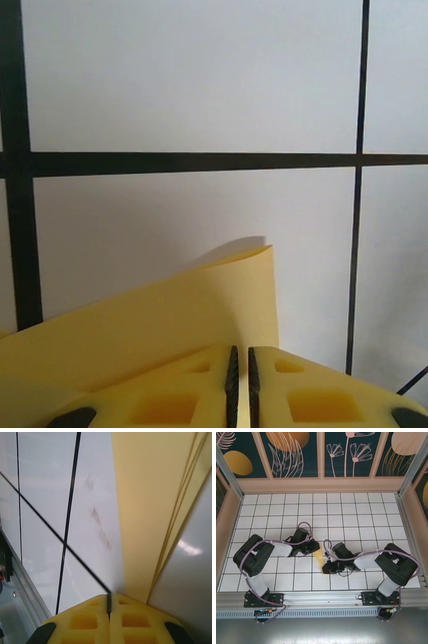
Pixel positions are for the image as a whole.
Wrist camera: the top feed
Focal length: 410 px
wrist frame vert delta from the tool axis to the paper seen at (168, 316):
Up by 1.6 cm
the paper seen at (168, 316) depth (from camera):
8.4 cm
